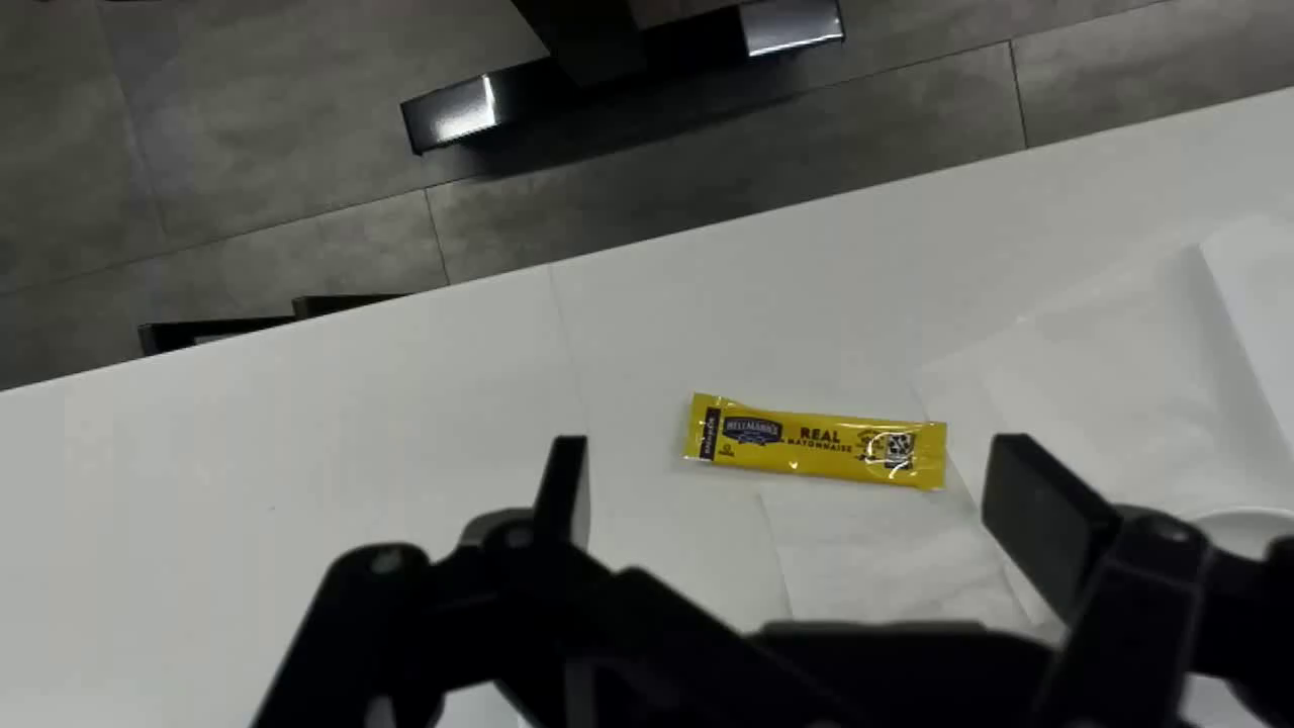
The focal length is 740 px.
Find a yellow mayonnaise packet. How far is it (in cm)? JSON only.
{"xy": [817, 443], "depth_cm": 31.3}
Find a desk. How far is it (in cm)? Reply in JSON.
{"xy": [302, 507], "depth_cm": 34.7}
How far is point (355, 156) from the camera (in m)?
1.045
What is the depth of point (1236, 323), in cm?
29.7
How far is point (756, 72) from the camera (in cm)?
96.2
